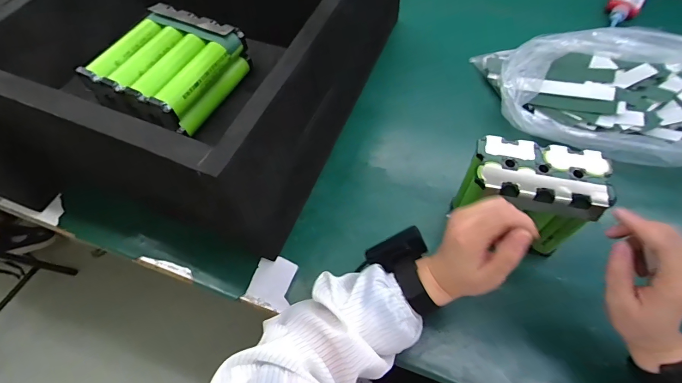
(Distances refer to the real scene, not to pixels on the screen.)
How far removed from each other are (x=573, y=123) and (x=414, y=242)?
0.37m

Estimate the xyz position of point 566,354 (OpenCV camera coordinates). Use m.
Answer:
(0.276, 0.199, 0.450)

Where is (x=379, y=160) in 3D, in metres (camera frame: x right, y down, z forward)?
(0.090, -0.073, 0.861)

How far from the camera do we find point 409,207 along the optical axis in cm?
53.4

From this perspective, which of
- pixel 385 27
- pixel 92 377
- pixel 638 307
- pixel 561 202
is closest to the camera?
pixel 638 307

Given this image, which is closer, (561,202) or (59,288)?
(561,202)

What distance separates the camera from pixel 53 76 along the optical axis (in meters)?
0.48

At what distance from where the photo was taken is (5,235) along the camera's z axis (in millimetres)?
1091

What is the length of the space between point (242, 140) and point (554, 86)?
544 millimetres

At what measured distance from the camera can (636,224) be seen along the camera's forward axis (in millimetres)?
328

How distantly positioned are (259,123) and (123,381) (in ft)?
4.08

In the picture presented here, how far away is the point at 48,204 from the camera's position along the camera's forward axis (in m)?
0.56

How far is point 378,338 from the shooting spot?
38.6cm

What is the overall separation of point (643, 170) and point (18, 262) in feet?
5.06

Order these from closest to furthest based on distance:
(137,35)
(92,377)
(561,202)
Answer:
(561,202) → (137,35) → (92,377)

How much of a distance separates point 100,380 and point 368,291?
1.21m

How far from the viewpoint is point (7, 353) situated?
3.676 feet

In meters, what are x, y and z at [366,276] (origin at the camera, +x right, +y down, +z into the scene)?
(0.027, 0.093, 0.401)

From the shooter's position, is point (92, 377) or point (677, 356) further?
point (92, 377)

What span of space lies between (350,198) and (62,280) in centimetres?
120.7

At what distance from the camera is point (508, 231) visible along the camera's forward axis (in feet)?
1.04

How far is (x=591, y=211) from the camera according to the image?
1.250 ft

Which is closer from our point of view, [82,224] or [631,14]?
[82,224]
